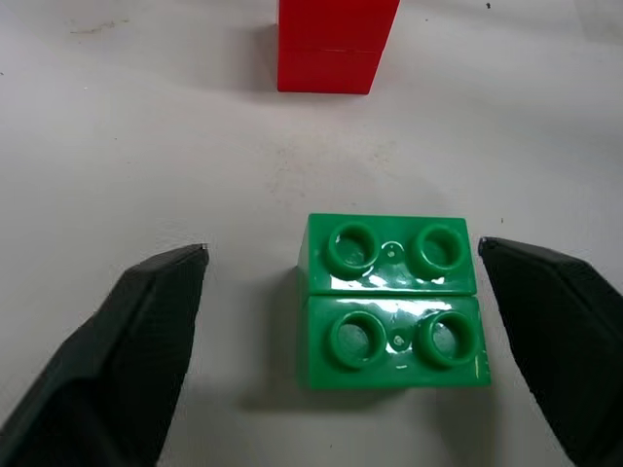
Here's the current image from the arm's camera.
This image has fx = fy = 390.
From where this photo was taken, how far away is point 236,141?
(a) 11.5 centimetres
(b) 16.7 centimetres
a
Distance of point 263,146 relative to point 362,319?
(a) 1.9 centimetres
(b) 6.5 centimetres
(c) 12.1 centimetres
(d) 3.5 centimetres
b
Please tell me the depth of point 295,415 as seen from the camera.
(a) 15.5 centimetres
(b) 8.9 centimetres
b
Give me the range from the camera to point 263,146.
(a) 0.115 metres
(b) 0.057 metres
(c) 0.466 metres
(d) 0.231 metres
a
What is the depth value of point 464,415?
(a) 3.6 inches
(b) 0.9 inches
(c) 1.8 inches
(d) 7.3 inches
a
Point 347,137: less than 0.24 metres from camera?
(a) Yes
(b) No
a
